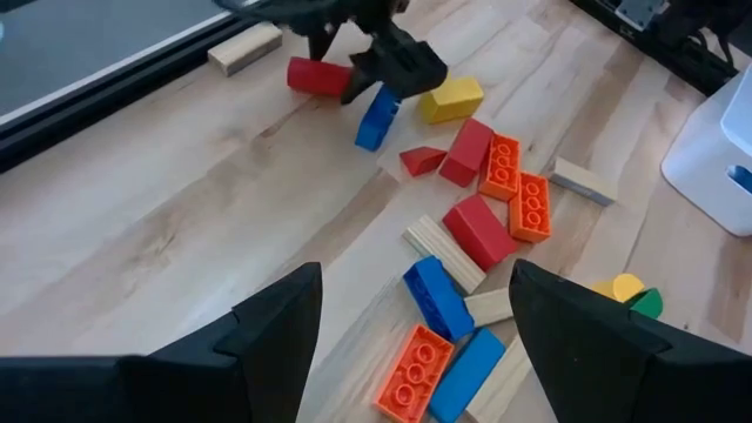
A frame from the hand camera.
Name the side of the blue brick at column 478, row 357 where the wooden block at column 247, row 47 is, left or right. Left.
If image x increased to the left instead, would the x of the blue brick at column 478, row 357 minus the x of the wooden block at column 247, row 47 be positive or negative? Negative.
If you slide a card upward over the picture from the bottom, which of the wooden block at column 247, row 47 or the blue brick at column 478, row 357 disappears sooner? The blue brick.
